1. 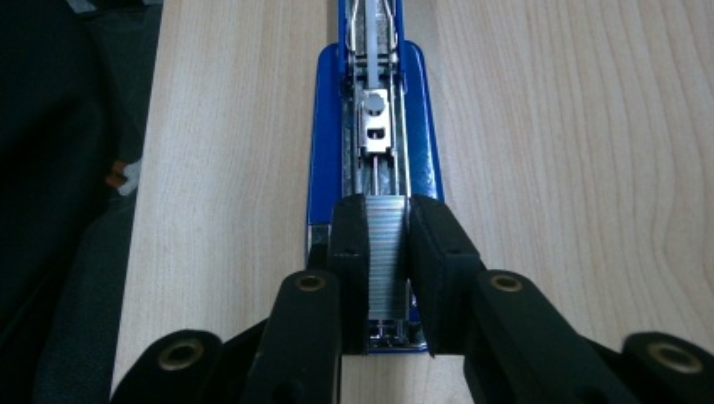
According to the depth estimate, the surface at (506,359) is 57mm from the camera.
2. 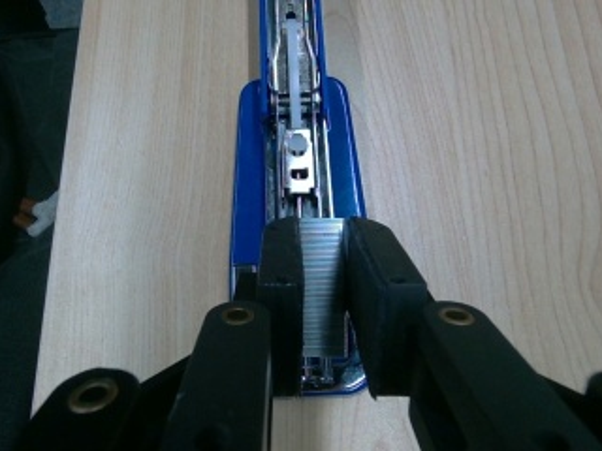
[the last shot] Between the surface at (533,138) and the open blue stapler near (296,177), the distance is 114mm.
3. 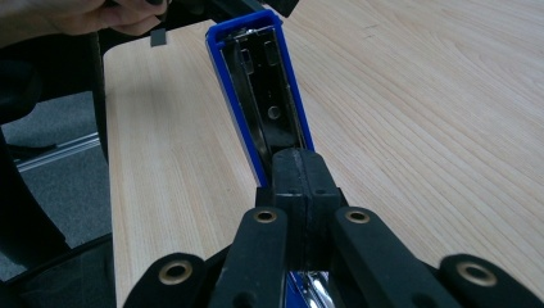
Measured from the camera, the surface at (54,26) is 218mm away.
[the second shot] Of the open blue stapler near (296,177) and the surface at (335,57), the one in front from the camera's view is the open blue stapler near (296,177).
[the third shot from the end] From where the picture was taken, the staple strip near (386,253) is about 99mm away.
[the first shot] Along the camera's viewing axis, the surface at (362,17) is 142mm out.
